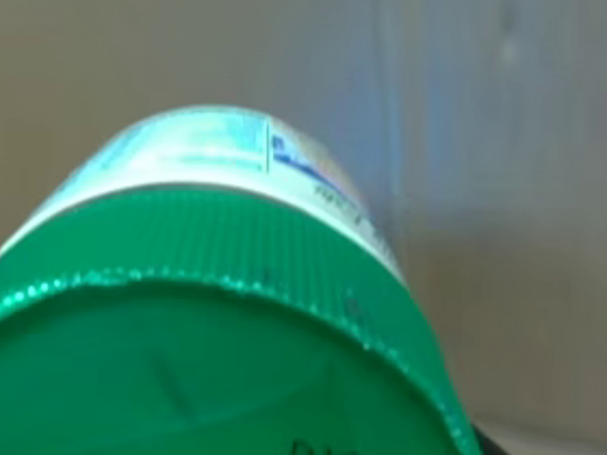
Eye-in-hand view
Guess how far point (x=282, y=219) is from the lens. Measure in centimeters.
7.6 centimeters
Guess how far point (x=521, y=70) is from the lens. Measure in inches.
10.3 inches
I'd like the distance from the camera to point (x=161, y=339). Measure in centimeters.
6.0 centimeters
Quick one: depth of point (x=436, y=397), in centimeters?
6.3 centimeters
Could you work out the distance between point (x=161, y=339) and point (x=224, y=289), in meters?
0.007 meters
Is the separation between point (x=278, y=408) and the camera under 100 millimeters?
yep
